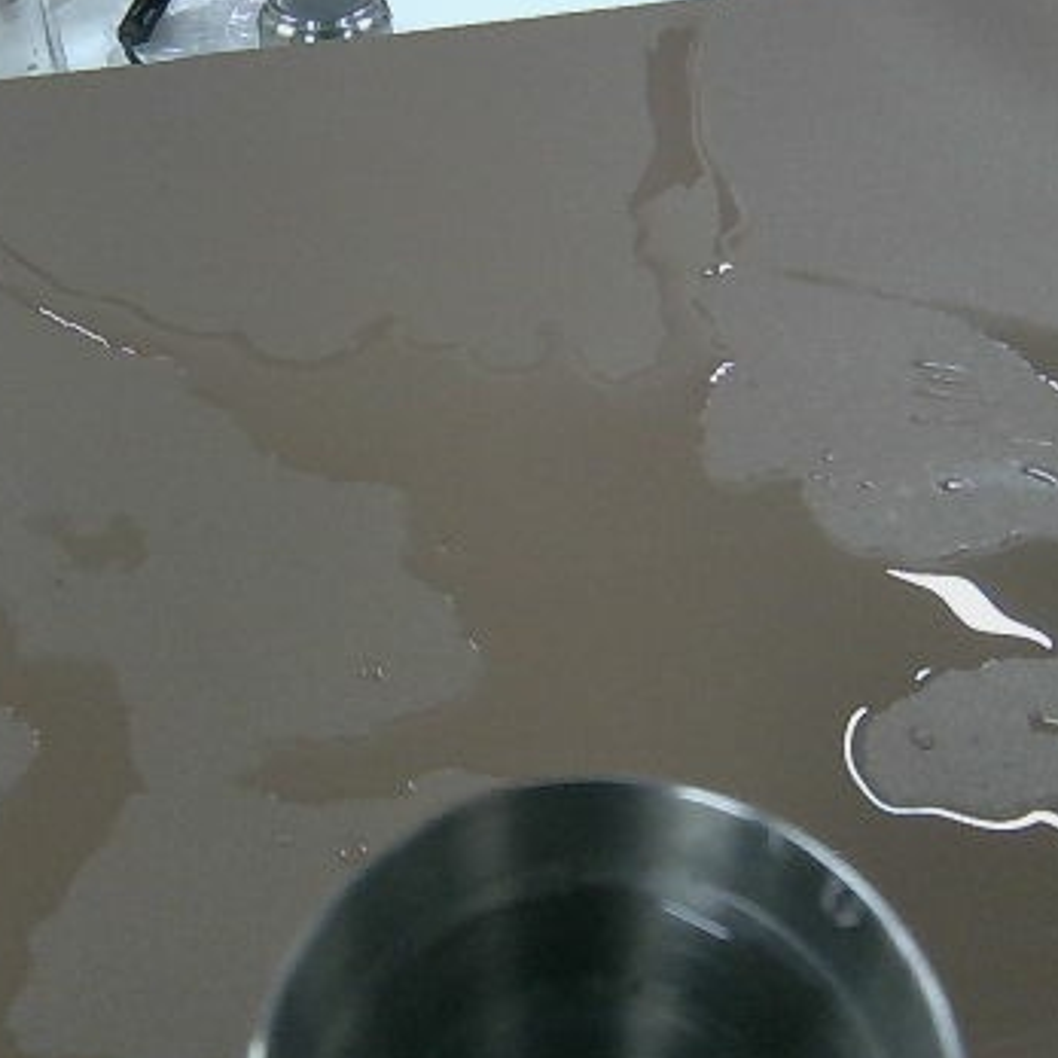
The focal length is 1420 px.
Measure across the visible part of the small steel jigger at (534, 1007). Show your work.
Real size ~ 4.6 cm
Opposite edges: (269, 1007), (949, 1007)
Size in pixels = 949 - 269 = 680 px
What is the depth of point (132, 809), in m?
0.248
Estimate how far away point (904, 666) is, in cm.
26.7
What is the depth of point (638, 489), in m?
0.304
